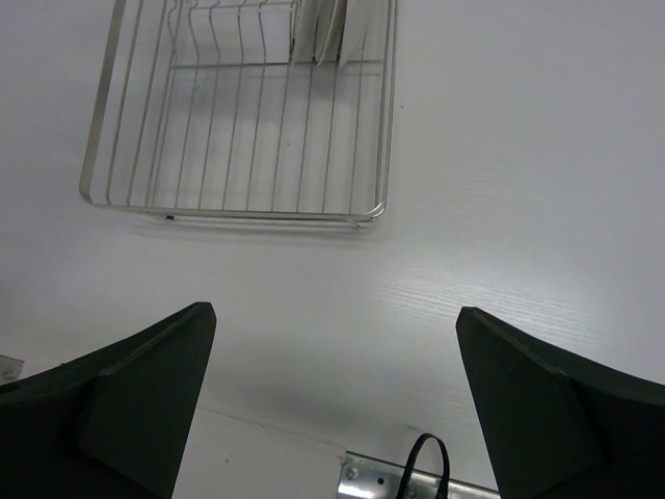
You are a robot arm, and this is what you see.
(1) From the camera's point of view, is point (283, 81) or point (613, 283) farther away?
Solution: point (283, 81)
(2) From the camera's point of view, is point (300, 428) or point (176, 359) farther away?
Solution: point (300, 428)
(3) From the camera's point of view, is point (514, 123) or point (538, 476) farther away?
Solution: point (514, 123)
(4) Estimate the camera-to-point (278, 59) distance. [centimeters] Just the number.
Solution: 51.5
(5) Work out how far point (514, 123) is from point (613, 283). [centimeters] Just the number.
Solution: 20.0
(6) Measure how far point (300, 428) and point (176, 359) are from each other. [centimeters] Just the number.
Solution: 35.8
